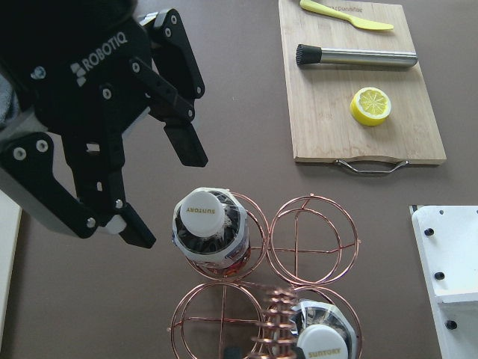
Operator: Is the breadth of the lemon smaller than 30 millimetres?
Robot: No.
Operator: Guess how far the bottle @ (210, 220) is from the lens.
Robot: About 279 millimetres.
